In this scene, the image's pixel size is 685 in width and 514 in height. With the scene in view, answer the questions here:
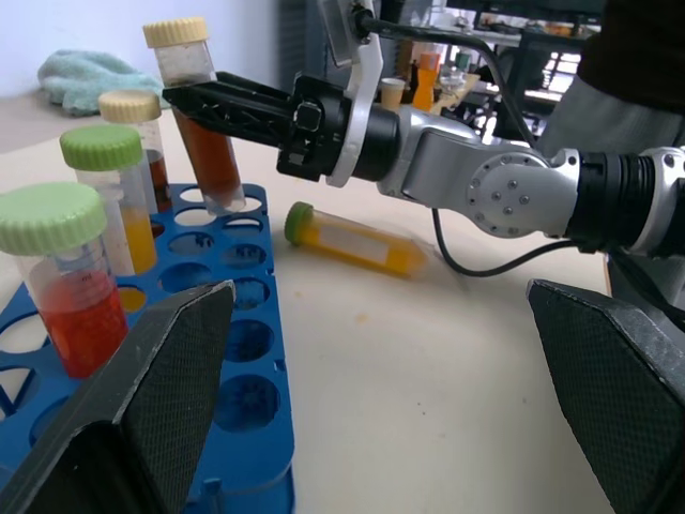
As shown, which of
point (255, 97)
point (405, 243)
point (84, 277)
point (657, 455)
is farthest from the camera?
point (405, 243)

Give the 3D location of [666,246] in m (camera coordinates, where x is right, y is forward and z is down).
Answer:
(0.196, 0.254, -0.006)

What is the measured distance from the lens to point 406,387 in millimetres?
238

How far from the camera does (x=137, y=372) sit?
6.1 centimetres

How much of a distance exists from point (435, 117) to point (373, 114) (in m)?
0.044

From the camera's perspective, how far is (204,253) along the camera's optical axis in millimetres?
256

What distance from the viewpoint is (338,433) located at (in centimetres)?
21.0

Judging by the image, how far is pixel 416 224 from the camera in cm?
39.1

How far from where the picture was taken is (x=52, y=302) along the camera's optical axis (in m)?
0.154

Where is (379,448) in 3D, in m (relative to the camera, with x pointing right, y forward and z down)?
(0.018, 0.206, 0.093)

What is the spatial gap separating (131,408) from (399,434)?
180 mm

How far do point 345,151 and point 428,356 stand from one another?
0.439 ft

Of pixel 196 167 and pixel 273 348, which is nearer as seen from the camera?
pixel 273 348

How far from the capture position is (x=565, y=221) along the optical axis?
0.858 feet

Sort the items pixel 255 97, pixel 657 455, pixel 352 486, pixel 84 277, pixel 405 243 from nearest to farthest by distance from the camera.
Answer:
pixel 657 455 → pixel 84 277 → pixel 352 486 → pixel 255 97 → pixel 405 243

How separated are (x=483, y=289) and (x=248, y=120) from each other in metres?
0.206

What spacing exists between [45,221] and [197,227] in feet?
0.474

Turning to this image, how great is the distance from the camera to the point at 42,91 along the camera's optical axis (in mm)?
647

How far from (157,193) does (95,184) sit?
3.56 inches

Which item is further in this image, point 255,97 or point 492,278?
point 492,278

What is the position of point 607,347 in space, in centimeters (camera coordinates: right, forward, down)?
(4.5, 7.1, 1.5)

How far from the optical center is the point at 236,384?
183mm

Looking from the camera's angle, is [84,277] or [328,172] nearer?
[84,277]
